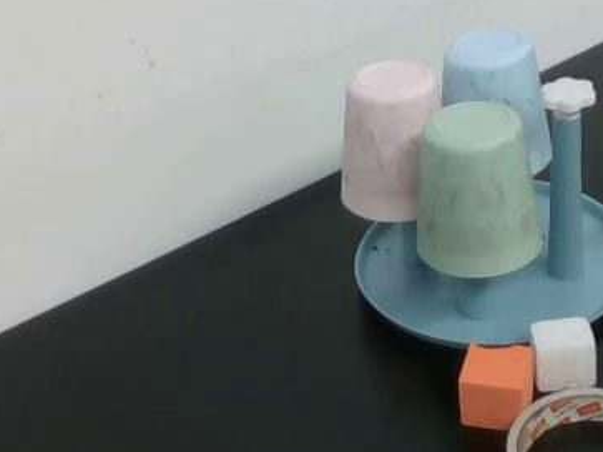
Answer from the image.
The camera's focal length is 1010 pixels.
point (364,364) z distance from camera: 64.3 centimetres
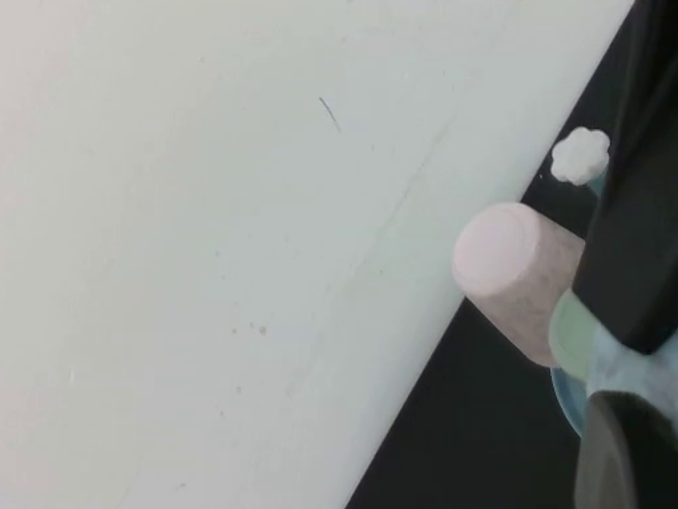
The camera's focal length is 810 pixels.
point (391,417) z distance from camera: 63.7 centimetres
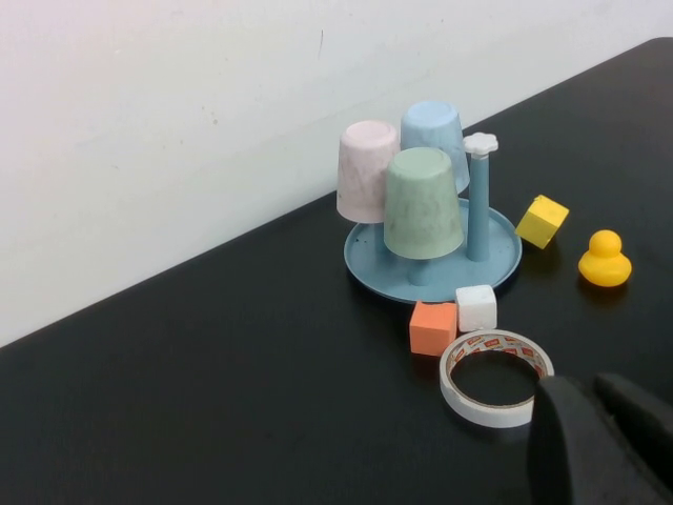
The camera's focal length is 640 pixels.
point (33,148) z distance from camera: 59.2 centimetres
